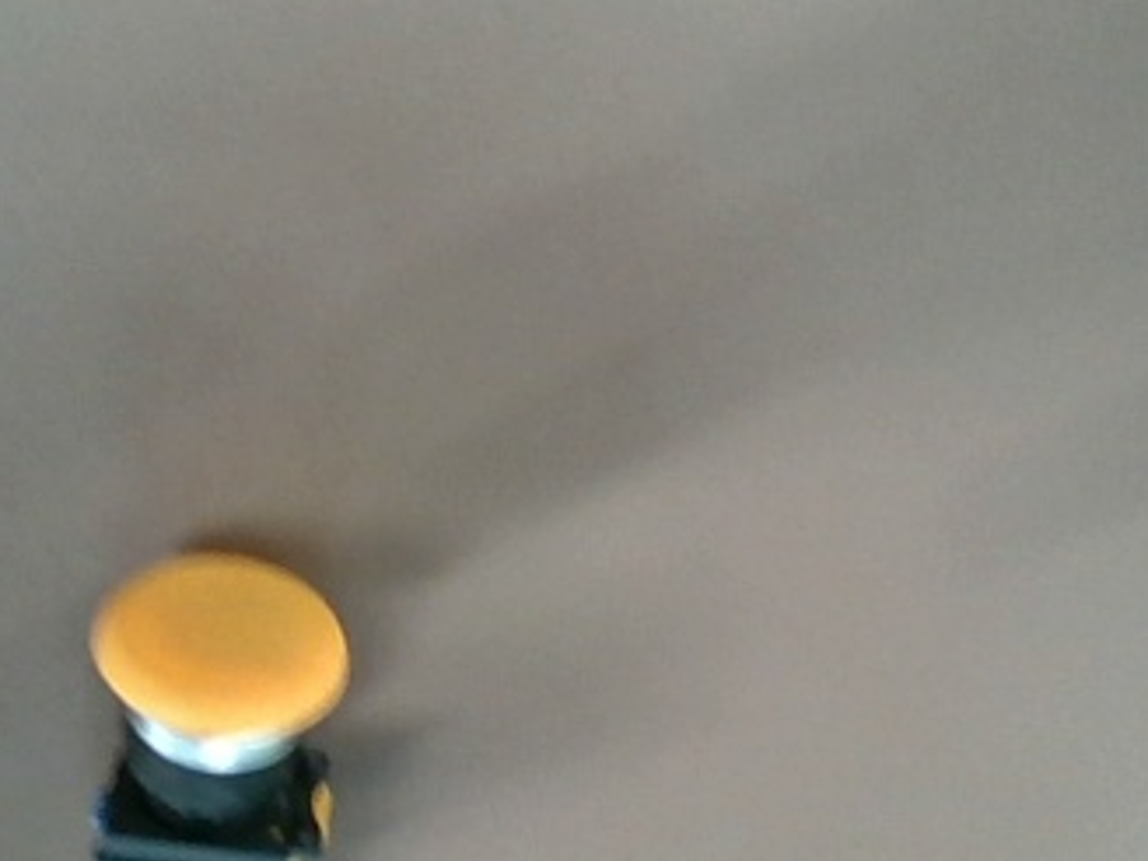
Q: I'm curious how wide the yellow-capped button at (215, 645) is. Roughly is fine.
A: 4 cm wide.
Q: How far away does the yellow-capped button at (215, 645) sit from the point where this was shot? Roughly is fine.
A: Somewhere near 21 cm.
